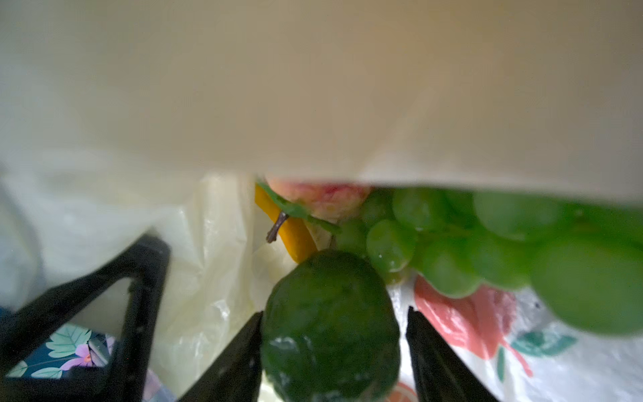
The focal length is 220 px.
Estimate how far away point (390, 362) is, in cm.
7.6
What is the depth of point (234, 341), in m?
0.077
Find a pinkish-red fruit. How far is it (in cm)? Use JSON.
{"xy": [320, 198], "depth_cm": 7.5}
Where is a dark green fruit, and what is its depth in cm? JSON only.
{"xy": [330, 313], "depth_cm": 7.3}
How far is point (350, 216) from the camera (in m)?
0.089
